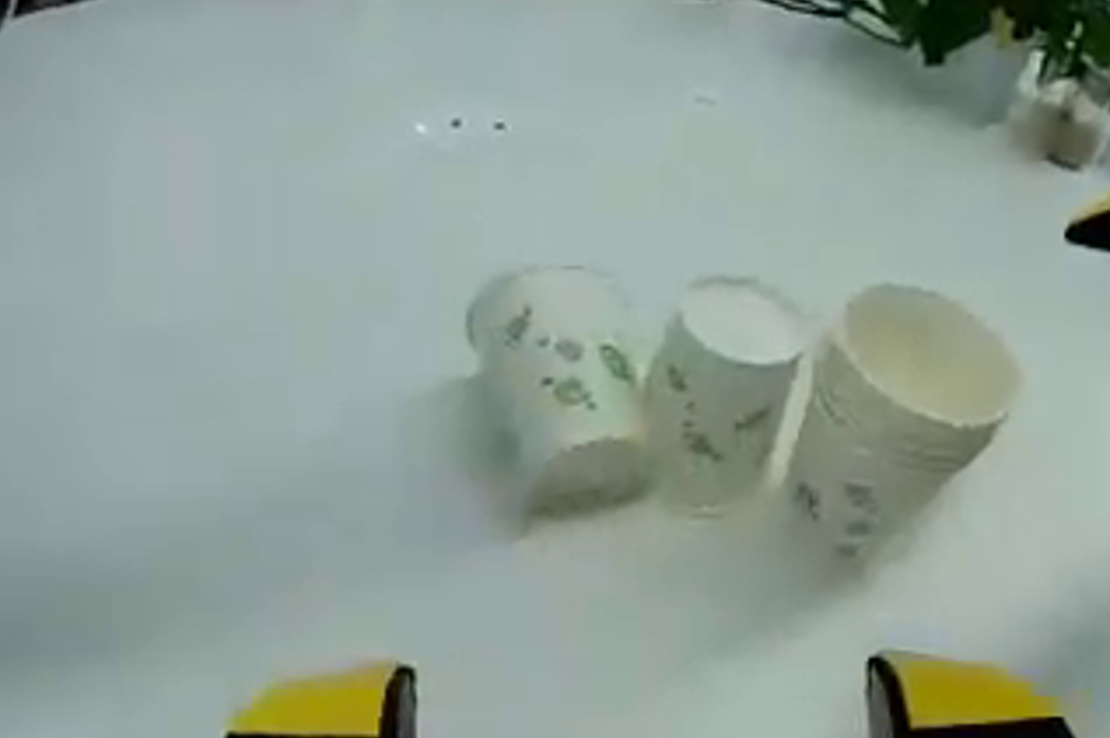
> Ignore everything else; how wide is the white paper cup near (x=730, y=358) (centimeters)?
5.4 centimeters
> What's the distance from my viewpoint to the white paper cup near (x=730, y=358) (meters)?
0.273 meters
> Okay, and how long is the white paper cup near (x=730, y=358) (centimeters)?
9.8 centimeters
